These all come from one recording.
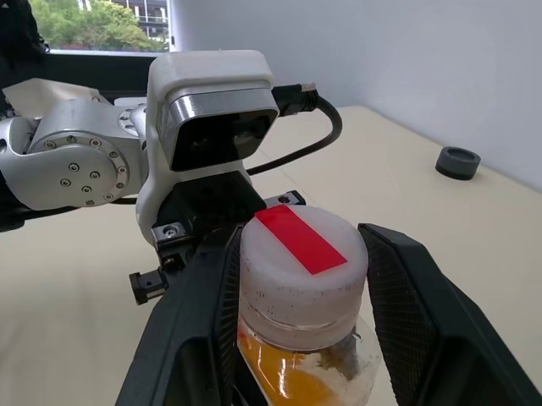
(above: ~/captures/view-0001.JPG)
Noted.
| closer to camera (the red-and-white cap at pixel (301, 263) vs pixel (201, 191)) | the red-and-white cap at pixel (301, 263) |
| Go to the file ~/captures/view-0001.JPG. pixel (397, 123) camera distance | 0.756 meters |
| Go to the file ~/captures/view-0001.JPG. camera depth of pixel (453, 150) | 0.564 meters |
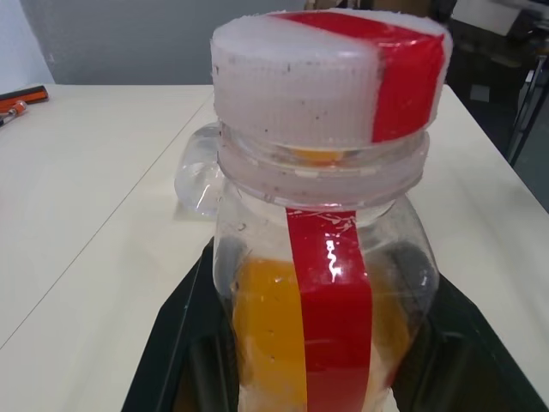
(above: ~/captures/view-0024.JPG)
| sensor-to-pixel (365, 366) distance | 0.062 meters |
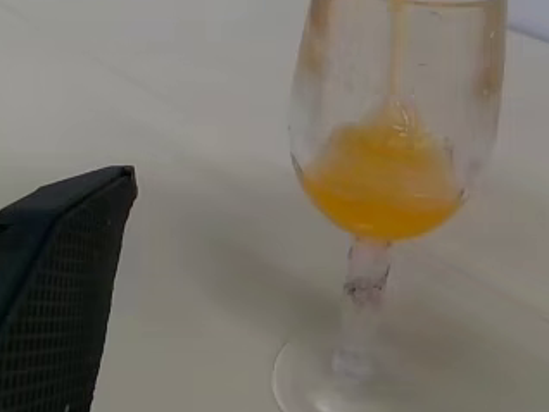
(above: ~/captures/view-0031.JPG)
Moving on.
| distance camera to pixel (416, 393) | 0.286 meters |
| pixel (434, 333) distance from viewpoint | 0.312 meters |
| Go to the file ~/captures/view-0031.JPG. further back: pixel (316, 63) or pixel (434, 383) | pixel (434, 383) |
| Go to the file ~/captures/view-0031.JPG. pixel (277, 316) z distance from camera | 0.318 meters |
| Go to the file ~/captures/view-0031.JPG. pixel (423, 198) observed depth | 0.213 meters |
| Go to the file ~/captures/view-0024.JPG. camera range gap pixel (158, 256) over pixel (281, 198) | 0.209 meters |
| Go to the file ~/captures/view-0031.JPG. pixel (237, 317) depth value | 0.316 meters |
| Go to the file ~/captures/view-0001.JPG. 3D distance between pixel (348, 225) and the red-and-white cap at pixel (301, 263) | 0.023 meters |
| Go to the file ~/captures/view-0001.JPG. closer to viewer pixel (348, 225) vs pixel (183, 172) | pixel (348, 225) |
